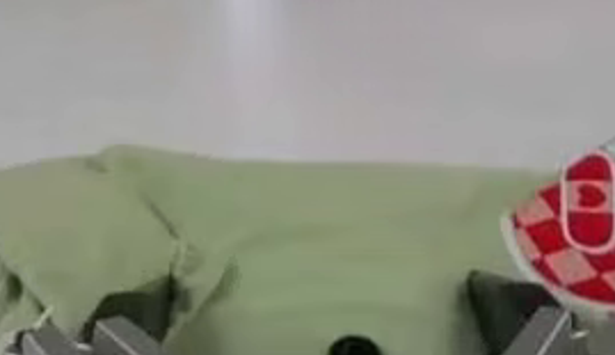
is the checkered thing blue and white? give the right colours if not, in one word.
red-and-white

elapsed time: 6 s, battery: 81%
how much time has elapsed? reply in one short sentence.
6 seconds have elapsed.

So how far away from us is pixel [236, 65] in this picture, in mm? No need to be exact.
379mm

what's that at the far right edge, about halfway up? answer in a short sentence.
it's a red and white checkered item with a pale border, only partly in view.

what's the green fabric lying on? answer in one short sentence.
it's lying on a plain whitish surface.

